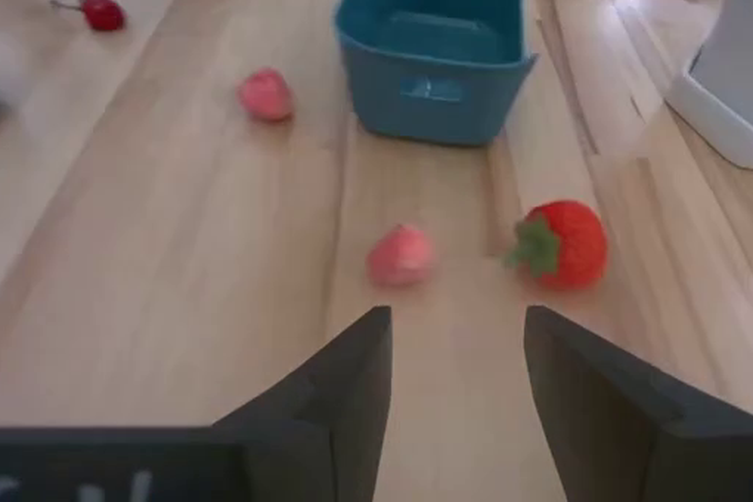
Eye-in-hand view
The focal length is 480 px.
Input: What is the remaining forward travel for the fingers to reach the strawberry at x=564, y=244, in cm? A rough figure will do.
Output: about 9 centimeters
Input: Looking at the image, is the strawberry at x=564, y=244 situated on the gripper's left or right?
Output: right
